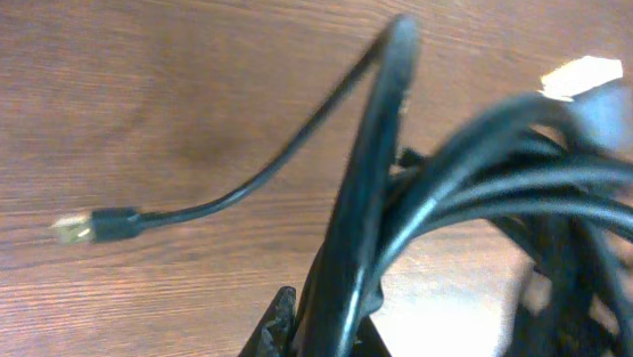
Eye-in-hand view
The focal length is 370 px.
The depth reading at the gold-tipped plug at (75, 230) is 21.4 cm.
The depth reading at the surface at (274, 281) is 25.0 cm.
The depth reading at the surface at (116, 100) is 23.0 cm.
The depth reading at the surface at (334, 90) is 28.0 cm.
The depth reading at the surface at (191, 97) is 24.7 cm.
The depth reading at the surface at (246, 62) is 26.4 cm.
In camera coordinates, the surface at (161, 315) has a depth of 22.3 cm.
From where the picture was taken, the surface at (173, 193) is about 23.5 cm away.
